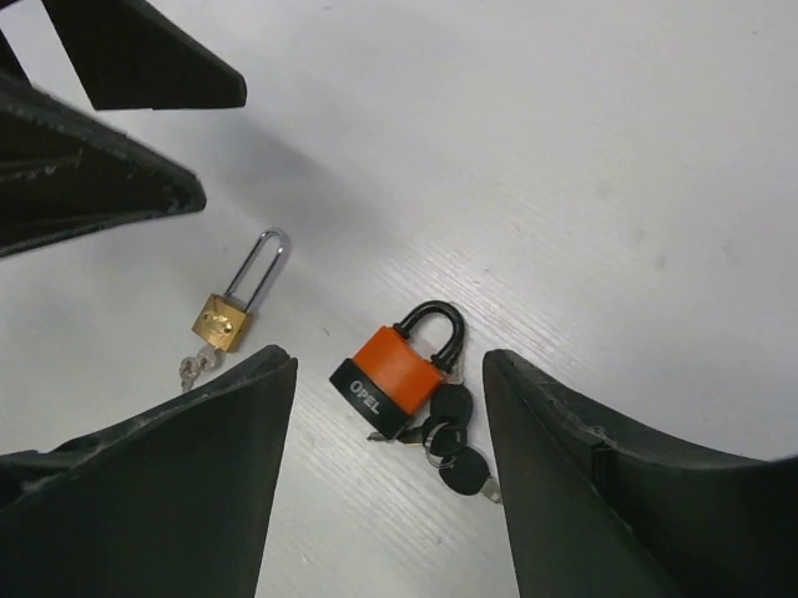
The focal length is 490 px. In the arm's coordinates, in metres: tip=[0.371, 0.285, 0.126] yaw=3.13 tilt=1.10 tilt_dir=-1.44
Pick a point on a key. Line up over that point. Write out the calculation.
Key: at (464, 472)
Spot straight below the gripper: (448, 374)
Error right in the image ≈ 0.008 m
Error up in the image ≈ -0.048 m
Image right, in the arm's axes = (cos(yaw), sin(yaw)) = (cos(3.13), sin(3.13)) = (-1.000, 0.012)
Image up, in the arm's axes = (-sin(yaw), cos(yaw)) = (-0.012, -1.000)
Move = error right × image right + error up × image up = 0.008 × (-1.000, 0.012) + (-0.048) × (-0.012, -1.000) = (-0.007, 0.048) m
Goal = tip + move = (0.371, 0.285) + (-0.007, 0.048) = (0.364, 0.333) m
Length of the move = √((-0.007)² + 0.048²) = 0.049 m
Already lined up (within 0.02 m)? 0.049 ≥ 0.02, so no
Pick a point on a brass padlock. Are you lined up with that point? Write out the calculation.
Brass padlock: at (222, 323)
Spot straight below the gripper: (448, 374)
Error right in the image ≈ -0.133 m
Error up in the image ≈ 0.031 m
Image right, in the arm's axes = (cos(yaw), sin(yaw)) = (cos(3.13), sin(3.13)) = (-1.000, 0.012)
Image up, in the arm's axes = (-sin(yaw), cos(yaw)) = (-0.012, -1.000)
Move = error right × image right + error up × image up = -0.133 × (-1.000, 0.012) + 0.031 × (-0.012, -1.000) = (0.133, -0.033) m
Goal = tip + move = (0.371, 0.285) + (0.133, -0.033) = (0.504, 0.252) m
Length of the move = √(0.133² + (-0.033)²) = 0.137 m
Lined up (within 0.02 m)? 0.137 ≥ 0.02, so no
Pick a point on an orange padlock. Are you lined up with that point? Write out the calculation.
Orange padlock: at (387, 380)
Spot straight below the gripper: (448, 374)
Error right in the image ≈ -0.028 m
Error up in the image ≈ -0.003 m
Image right, in the arm's axes = (cos(yaw), sin(yaw)) = (cos(3.13), sin(3.13)) = (-1.000, 0.012)
Image up, in the arm's axes = (-sin(yaw), cos(yaw)) = (-0.012, -1.000)
Move = error right × image right + error up × image up = -0.028 × (-1.000, 0.012) + (-0.003) × (-0.012, -1.000) = (0.028, 0.003) m
Goal = tip + move = (0.371, 0.285) + (0.028, 0.003) = (0.399, 0.288) m
Length of the move = √(0.028² + 0.003²) = 0.028 m
Lined up (within 0.02 m)? 0.028 ≥ 0.02, so no
